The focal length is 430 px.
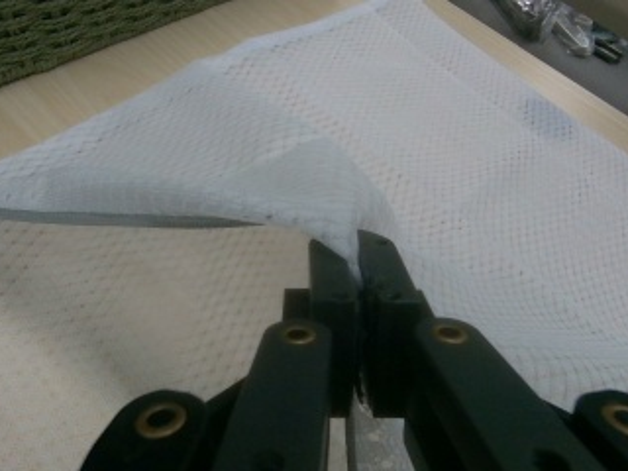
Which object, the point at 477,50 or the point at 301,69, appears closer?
the point at 301,69

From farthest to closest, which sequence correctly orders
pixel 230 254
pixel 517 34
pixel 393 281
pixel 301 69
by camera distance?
1. pixel 517 34
2. pixel 301 69
3. pixel 230 254
4. pixel 393 281

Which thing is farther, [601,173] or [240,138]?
[601,173]

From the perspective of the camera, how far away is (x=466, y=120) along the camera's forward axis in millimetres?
332

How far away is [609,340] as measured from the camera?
0.246m

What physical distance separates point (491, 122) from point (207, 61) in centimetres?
22.3

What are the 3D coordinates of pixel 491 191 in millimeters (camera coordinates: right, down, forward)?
(123, -31, 296)

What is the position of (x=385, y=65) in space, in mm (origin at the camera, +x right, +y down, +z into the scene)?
(58, -139, 348)

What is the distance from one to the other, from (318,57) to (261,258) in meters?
0.189

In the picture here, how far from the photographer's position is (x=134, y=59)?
0.292m

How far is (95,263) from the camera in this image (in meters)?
0.204

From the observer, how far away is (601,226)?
0.985 feet

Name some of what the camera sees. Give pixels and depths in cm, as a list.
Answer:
- bag (479, 197): 29.0 cm

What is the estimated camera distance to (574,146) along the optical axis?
1.137 feet

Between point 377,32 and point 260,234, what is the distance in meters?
0.242

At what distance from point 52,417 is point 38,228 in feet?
0.299

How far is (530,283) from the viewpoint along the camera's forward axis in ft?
0.849

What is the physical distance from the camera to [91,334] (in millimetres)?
186
